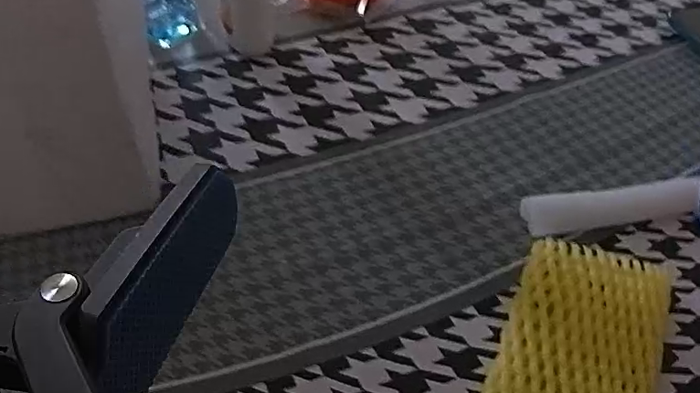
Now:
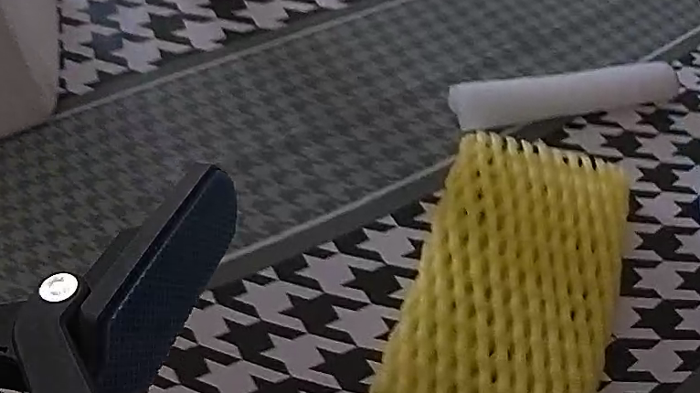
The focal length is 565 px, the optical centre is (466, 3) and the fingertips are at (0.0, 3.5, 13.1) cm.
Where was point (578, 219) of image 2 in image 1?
[629, 311]
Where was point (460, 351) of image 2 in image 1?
out of view
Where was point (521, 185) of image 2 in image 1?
[583, 283]
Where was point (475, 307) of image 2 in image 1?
[546, 380]
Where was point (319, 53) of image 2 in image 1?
[404, 164]
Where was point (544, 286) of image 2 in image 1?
[601, 364]
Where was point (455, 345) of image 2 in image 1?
out of view
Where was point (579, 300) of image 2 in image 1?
[629, 375]
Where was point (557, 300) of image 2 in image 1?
[612, 375]
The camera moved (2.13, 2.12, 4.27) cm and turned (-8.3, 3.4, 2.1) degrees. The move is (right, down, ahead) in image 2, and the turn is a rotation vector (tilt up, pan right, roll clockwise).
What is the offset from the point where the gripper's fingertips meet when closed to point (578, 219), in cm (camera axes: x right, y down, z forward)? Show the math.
Same point in image 1: (629, 311)
Lens distortion: too large to triangulate
Depth: about 18.8 cm
Right of the camera: about 4.0 cm
Down from the camera: about 7.7 cm
Offset = (right, down, depth) - fingertips = (4.0, 7.7, 18.8) - (0.0, 3.5, 13.1) = (4.0, 4.2, 5.7) cm
Between the fingers? no
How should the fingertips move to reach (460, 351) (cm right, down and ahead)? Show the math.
Same point in image 1: out of view, so can't triangulate
Depth: about 14.7 cm
Right of the camera: about -0.2 cm
Down from the camera: about 10.5 cm
Offset = (right, down, depth) - fingertips = (-0.2, 10.5, 14.7) - (0.0, 3.5, 13.1) = (-0.2, 7.0, 1.6) cm
Between the fingers? no
